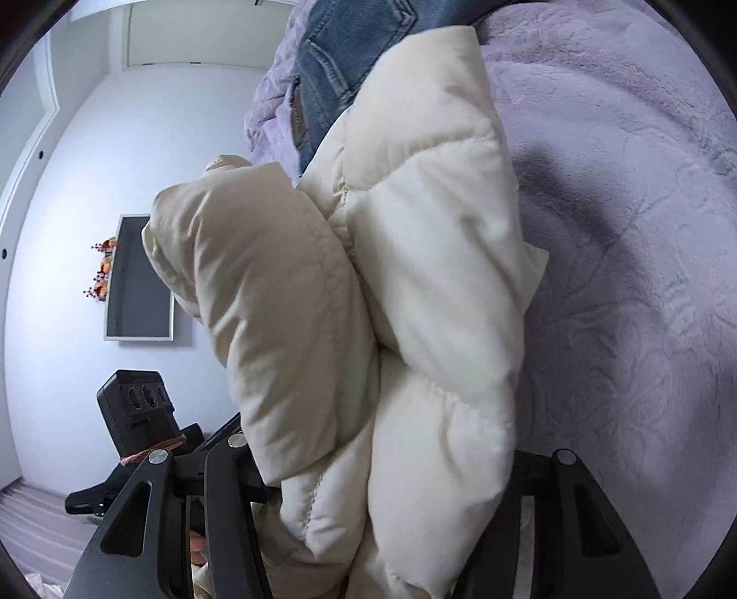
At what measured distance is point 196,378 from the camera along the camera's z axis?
144.0 cm

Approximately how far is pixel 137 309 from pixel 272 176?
1690 mm

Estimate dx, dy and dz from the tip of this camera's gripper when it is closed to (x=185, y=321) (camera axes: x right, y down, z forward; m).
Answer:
(-1.020, 0.009, 1.272)

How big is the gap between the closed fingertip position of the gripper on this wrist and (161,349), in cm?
170.0

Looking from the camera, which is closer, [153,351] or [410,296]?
[410,296]

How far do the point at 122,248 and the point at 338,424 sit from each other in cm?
180.4

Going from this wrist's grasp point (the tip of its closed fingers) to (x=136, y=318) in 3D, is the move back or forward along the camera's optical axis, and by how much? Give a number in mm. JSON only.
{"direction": "forward", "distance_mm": 1099}

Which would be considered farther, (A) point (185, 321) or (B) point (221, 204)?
(A) point (185, 321)

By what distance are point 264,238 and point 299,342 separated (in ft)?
0.086

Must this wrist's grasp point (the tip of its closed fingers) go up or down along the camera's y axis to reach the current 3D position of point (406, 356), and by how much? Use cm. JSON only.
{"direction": "up", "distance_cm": 2.6}

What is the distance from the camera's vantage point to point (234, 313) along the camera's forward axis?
0.060m

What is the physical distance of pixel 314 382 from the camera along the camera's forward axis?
6.8 cm

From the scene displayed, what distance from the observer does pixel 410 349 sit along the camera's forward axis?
6.5 centimetres

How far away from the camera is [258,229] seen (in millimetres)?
63

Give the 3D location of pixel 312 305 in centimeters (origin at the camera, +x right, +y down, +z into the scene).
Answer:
(-1.2, -0.2, 6.8)

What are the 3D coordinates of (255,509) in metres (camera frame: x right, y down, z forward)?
(-0.032, 0.058, 0.065)

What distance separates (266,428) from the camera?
0.208ft

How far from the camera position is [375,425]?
71 mm

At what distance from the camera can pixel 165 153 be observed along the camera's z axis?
49.28 inches

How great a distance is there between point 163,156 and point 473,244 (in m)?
2.002

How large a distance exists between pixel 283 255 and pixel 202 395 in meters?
1.754

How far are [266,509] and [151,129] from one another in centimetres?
220.3

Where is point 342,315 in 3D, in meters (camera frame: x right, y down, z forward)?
(-0.005, 0.001, 0.072)

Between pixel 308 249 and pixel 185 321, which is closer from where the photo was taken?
pixel 308 249

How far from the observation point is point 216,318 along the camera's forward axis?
0.201ft
